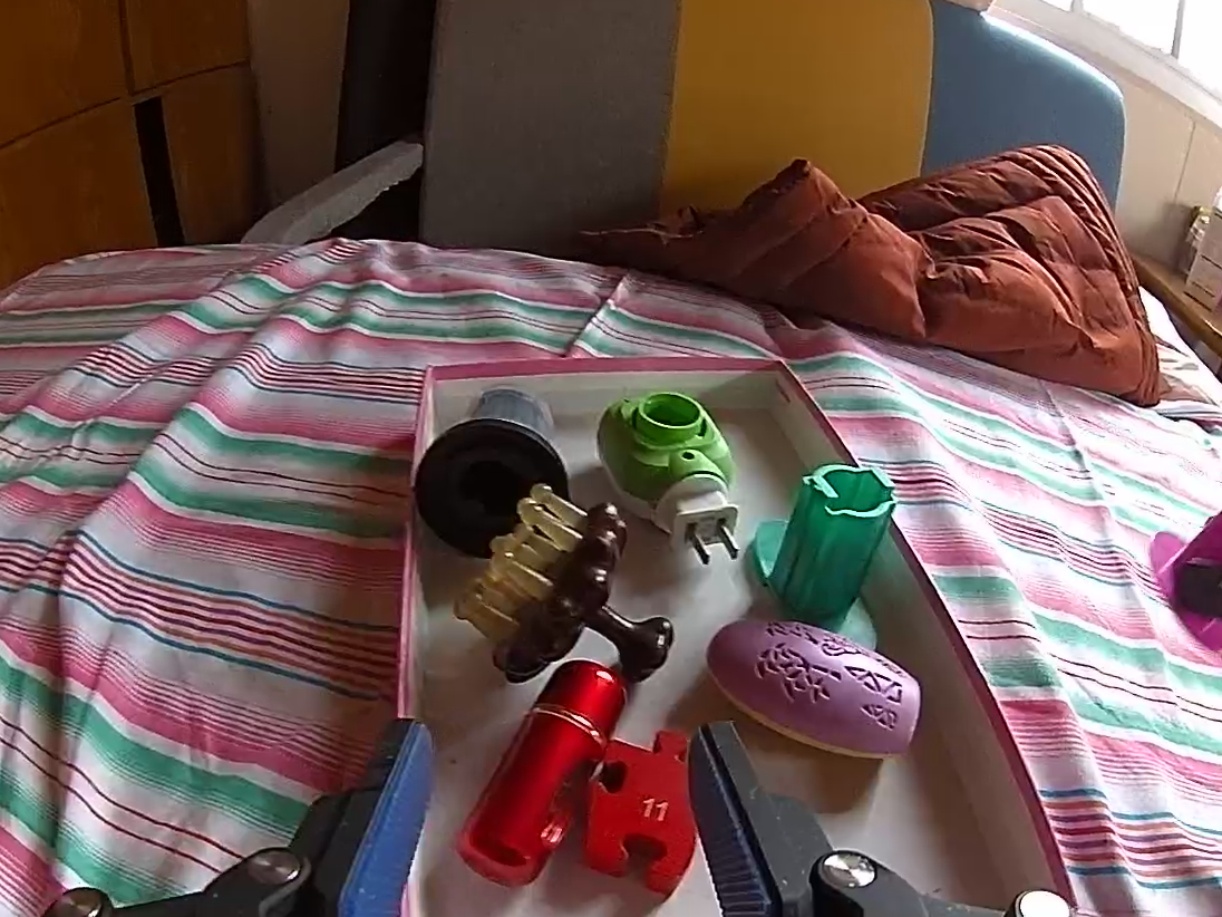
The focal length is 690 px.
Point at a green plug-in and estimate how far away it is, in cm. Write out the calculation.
Position in the image: (663, 453)
Opposite edges: (619, 495), (731, 462)
Size in the image = sqrt((731 - 619)^2 + (495 - 462)^2) = 117 px
Real size: about 4.9 cm
Distance = focal length * real size / size in the image = 690 * 4.9 / 117 = 28.9 cm
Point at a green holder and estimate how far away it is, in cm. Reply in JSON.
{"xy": [813, 558], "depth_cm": 23.2}
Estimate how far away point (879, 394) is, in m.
0.37
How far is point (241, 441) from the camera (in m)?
0.34
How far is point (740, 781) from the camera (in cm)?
9.7
